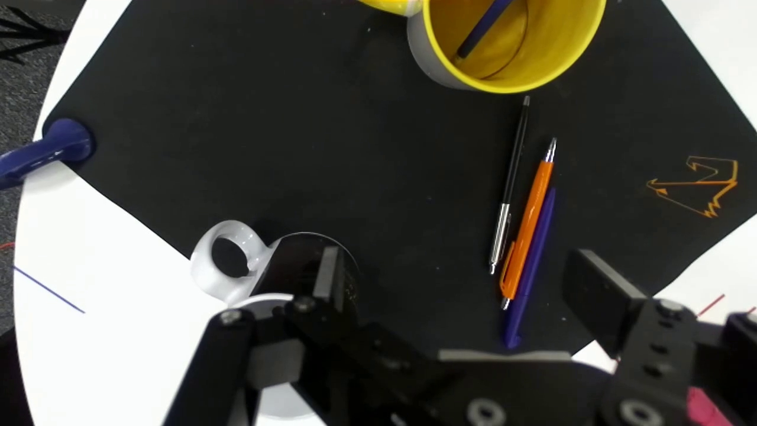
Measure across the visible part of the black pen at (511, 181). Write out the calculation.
Real span ≈ 13.6 cm
Endpoints: (492, 274), (529, 96)
Span in the image = √((529 - 492)² + (274 - 96)²) = 182 px
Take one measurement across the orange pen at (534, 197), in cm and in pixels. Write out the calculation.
Real span ≈ 14.0 cm
Endpoints: (501, 307), (552, 138)
Span in the image = √((552 - 501)² + (307 - 138)²) = 177 px
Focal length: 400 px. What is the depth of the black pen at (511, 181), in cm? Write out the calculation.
Depth = focal length × real span / span in the image = 400 × 13.6 / 182 = 29.9 cm
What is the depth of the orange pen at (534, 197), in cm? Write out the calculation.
Depth = focal length × real span / span in the image = 400 × 14.0 / 177 = 31.6 cm
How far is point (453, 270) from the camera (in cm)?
32.7
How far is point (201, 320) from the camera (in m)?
0.348
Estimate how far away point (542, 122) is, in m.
0.291
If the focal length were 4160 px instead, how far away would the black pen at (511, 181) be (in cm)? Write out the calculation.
Depth = focal length × real span / span in the image = 4160 × 13.6 / 182 = 310.9 cm
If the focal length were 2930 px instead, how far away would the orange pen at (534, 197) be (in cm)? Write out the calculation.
Depth = focal length × real span / span in the image = 2930 × 14.0 / 177 = 231.8 cm
